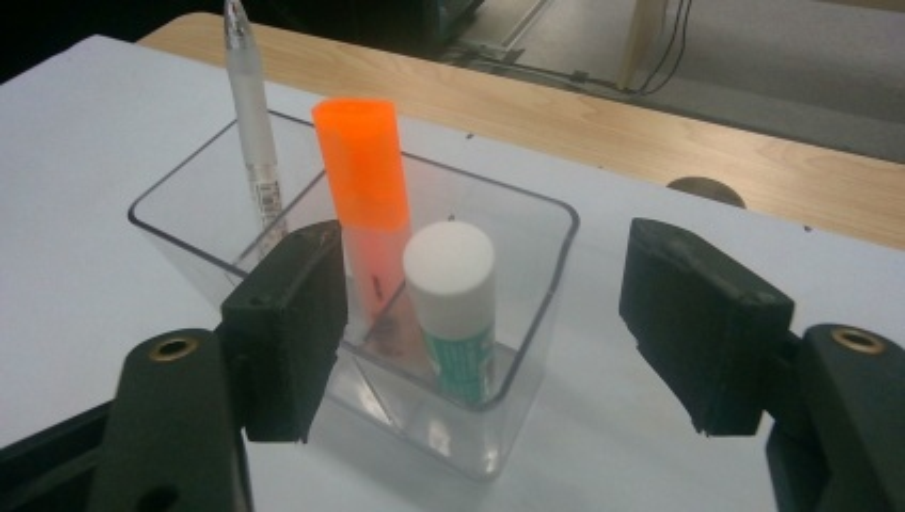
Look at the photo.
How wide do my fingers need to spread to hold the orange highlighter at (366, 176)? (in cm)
2.4 cm.
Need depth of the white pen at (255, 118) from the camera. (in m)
0.164 m.
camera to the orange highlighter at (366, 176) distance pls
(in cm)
14.0 cm.
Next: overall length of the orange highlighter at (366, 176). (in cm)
7.0 cm.
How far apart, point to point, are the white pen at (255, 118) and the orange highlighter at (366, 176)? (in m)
0.056 m.
